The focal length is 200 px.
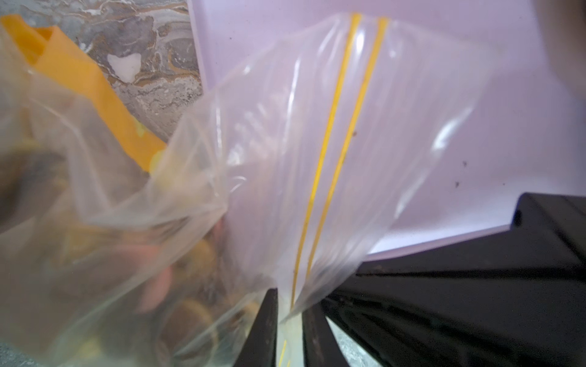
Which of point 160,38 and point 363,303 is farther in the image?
point 160,38

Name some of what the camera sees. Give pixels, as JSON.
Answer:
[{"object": "cookies", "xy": [190, 314]}, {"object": "yellow zip strip", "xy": [326, 138]}]

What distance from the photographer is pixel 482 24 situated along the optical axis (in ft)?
0.467

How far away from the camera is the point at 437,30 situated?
0.141 meters

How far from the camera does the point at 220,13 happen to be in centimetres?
13.3

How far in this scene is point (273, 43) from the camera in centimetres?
13.5

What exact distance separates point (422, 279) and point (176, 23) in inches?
7.36

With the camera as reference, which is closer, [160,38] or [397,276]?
[397,276]

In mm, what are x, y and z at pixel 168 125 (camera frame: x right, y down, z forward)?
(-82, -35, 138)

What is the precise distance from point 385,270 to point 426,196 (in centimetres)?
9.3

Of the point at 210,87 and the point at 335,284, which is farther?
the point at 210,87

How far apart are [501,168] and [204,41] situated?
222 millimetres

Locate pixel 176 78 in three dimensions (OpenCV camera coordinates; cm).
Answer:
(-7.6, -6.4, 13.7)

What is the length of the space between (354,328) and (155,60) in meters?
0.183

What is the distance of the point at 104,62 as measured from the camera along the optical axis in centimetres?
13.4

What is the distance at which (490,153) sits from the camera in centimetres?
14.6

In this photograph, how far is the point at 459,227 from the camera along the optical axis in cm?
14.8

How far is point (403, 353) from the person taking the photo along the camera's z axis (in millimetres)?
80
